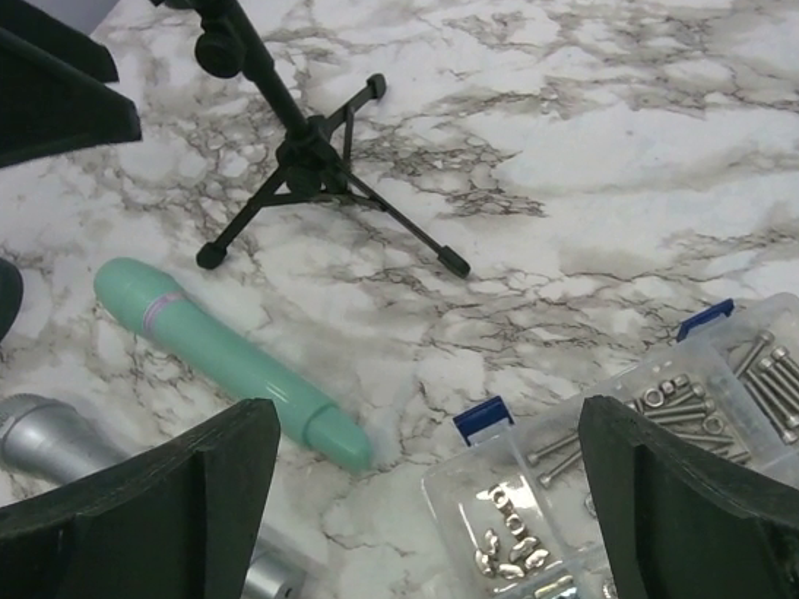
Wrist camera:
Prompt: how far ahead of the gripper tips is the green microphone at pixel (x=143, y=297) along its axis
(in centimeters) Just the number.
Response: 17.6

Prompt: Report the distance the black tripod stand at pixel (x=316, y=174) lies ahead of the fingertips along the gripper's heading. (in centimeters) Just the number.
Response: 22.3

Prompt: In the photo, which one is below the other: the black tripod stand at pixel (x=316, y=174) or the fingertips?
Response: the fingertips

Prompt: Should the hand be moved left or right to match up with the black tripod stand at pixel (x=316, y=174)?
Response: left

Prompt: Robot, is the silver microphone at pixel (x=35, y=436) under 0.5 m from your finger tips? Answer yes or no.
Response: yes

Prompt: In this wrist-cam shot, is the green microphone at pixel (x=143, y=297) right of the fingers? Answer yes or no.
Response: no

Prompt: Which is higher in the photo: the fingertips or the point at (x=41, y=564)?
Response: the fingertips

